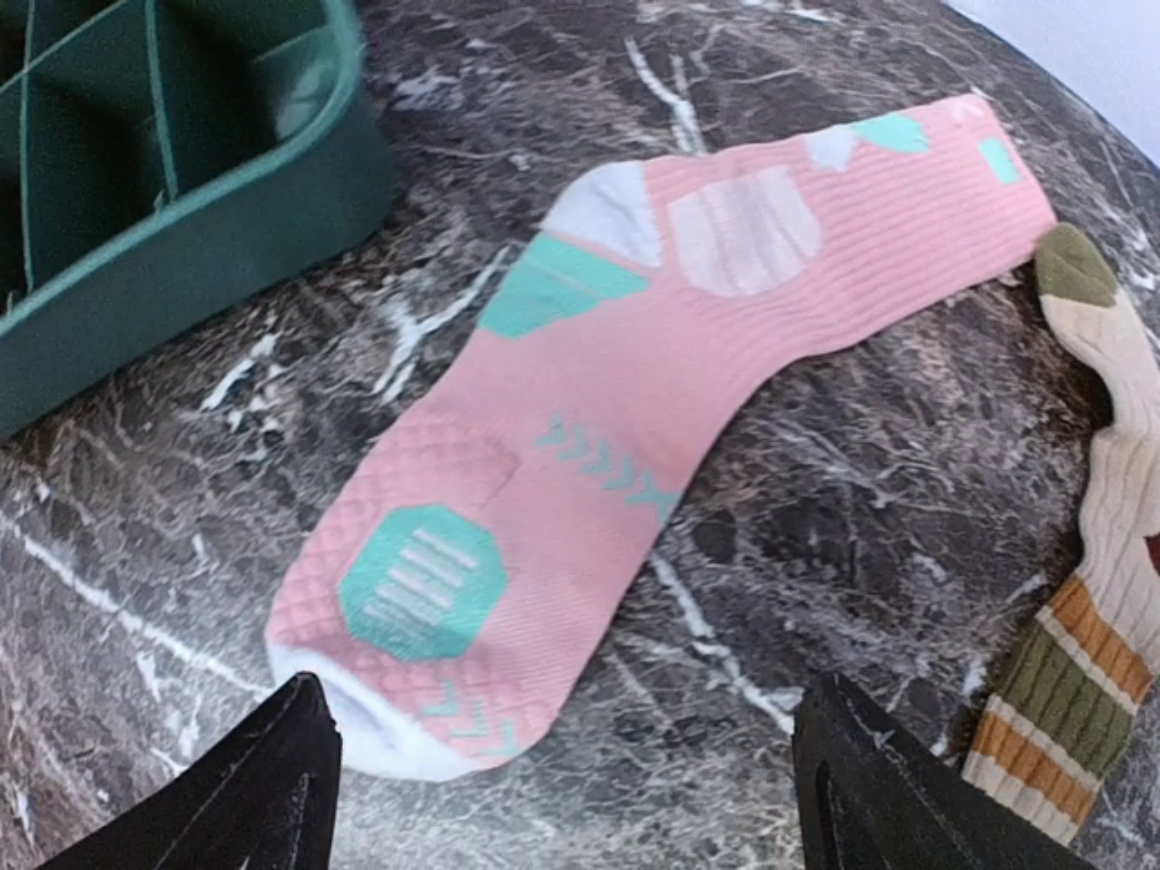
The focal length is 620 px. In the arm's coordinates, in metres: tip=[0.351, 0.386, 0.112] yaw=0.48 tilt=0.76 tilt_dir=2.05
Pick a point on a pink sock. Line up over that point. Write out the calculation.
Pink sock: pixel (454, 589)
Spot straight below the gripper: (568, 697)
Error right in the picture ≈ -0.034 m
Error up in the picture ≈ 0.031 m
Picture right, in the arm's axes = (cos(yaw), sin(yaw)) = (cos(0.48), sin(0.48)) = (0.887, 0.462)
Picture up, in the arm's axes = (-sin(yaw), cos(yaw)) = (-0.462, 0.887)
Move = error right × picture right + error up × picture up = -0.034 × (0.887, 0.462) + 0.031 × (-0.462, 0.887) = (-0.044, 0.012) m
New position = tip + move = (0.351, 0.386) + (-0.044, 0.012) = (0.307, 0.398) m
Length of the move = √((-0.044)² + 0.012²) = 0.046 m
Lined up before moving (within 0.02 m)? 0.046 ≥ 0.02, so no
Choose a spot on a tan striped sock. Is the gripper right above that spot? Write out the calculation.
Tan striped sock: pixel (1064, 702)
Spot straight below the gripper: (568, 697)
Error right in the picture ≈ 0.191 m
Error up in the picture ≈ -0.026 m
Picture right, in the arm's axes = (cos(yaw), sin(yaw)) = (cos(0.48), sin(0.48)) = (0.887, 0.462)
Picture up, in the arm's axes = (-sin(yaw), cos(yaw)) = (-0.462, 0.887)
Move = error right × picture right + error up × picture up = 0.191 × (0.887, 0.462) + (-0.026) × (-0.462, 0.887) = (0.181, 0.065) m
New position = tip + move = (0.351, 0.386) + (0.181, 0.065) = (0.532, 0.451) m
Length of the move = √(0.181² + 0.065²) = 0.192 m
Lined up (within 0.02 m)? 0.192 ≥ 0.02, so no
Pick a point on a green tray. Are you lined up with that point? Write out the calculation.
Green tray: pixel (194, 154)
Spot straight below the gripper: (568, 697)
Error right in the picture ≈ -0.133 m
Error up in the picture ≈ 0.172 m
Picture right, in the arm's axes = (cos(yaw), sin(yaw)) = (cos(0.48), sin(0.48)) = (0.887, 0.462)
Picture up, in the arm's axes = (-sin(yaw), cos(yaw)) = (-0.462, 0.887)
Move = error right × picture right + error up × picture up = -0.133 × (0.887, 0.462) + 0.172 × (-0.462, 0.887) = (-0.197, 0.091) m
New position = tip + move = (0.351, 0.386) + (-0.197, 0.091) = (0.154, 0.477) m
Length of the move = √((-0.197)² + 0.091²) = 0.217 m
Lined up (within 0.02 m)? 0.217 ≥ 0.02, so no
